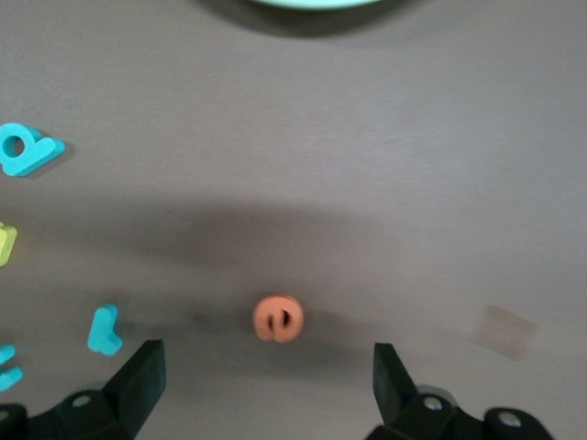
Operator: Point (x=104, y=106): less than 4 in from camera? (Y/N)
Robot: N.
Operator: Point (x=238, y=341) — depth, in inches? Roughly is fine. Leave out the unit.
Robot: 8
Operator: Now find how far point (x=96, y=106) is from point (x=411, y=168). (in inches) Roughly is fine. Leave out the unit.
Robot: 7
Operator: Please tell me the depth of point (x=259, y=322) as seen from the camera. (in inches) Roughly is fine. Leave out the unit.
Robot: 8
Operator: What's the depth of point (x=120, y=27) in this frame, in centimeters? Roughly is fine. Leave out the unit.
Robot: 19
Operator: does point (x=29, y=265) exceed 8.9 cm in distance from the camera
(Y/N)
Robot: Y.
